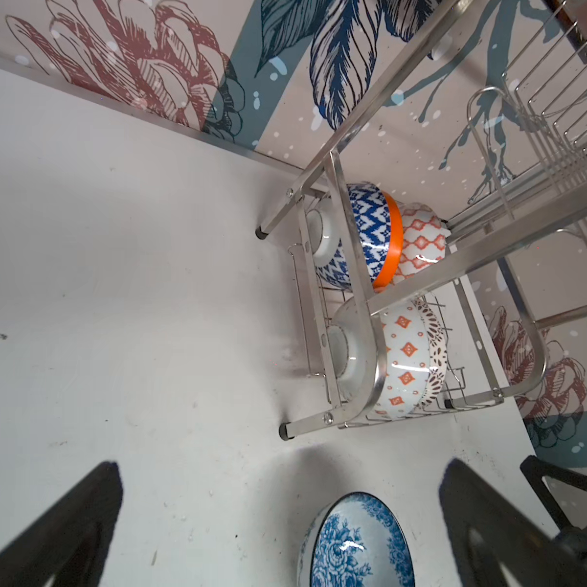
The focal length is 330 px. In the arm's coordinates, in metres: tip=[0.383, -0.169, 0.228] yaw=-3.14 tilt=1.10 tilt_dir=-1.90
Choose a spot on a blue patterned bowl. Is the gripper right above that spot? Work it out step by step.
Blue patterned bowl: pixel (354, 551)
Spot straight below the gripper: (120, 490)
Error right in the image ~ 0.223 m
Error up in the image ~ -0.048 m
Image right, in the arm's axes = (cos(yaw), sin(yaw)) = (cos(-3.14), sin(-3.14)) = (-1.000, -0.002)
Image up, in the arm's axes = (-sin(yaw), cos(yaw)) = (0.002, -1.000)
Move = error right * image right + error up * image up = 0.223 * (-1.000, -0.002) + (-0.048) * (0.002, -1.000) = (-0.223, 0.048) m
New position = tip + move = (0.383, -0.169) + (-0.223, 0.048) = (0.160, -0.121) m
Length of the move = sqrt((-0.223)**2 + 0.048**2) = 0.228 m
Lined up (within 0.02 m)? 0.228 >= 0.02, so no
